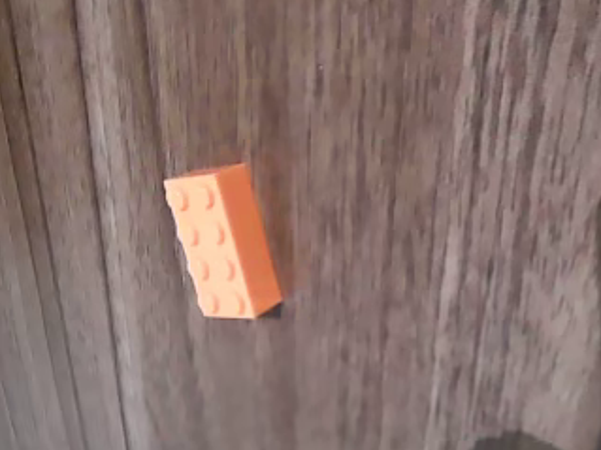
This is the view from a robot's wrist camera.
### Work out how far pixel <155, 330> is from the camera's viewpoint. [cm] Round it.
roughly 19 cm

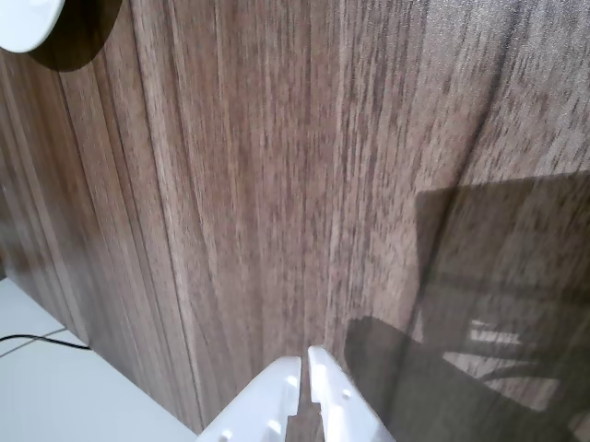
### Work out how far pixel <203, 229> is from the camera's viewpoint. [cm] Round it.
roughly 17 cm

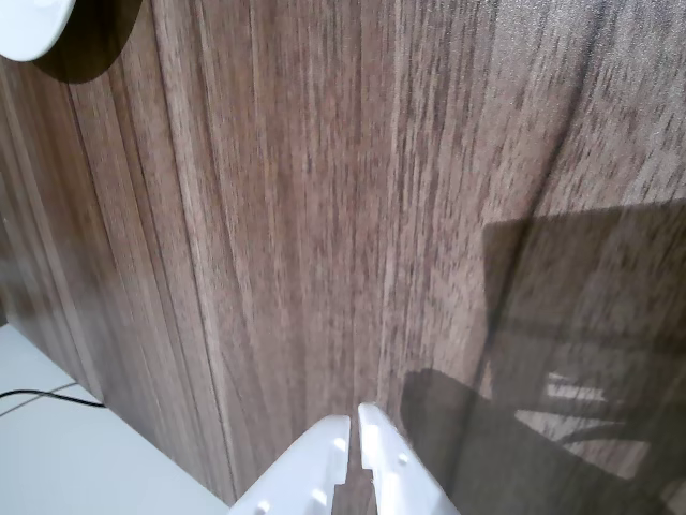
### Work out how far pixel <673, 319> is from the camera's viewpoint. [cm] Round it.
roughly 8 cm

